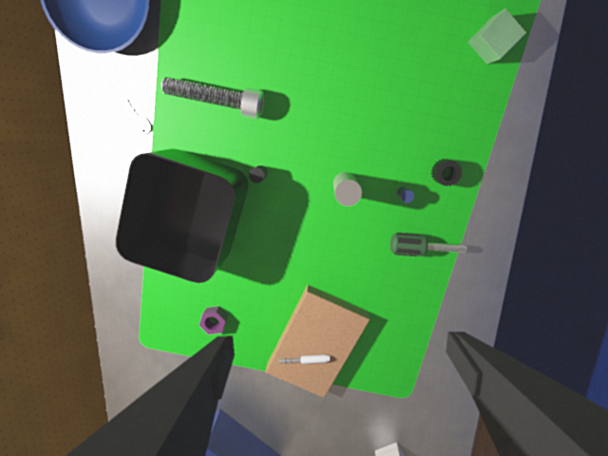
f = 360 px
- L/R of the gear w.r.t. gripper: right
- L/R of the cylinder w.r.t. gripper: right
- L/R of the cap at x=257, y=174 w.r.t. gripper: left
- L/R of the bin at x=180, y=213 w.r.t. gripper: left
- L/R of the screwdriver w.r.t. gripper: right
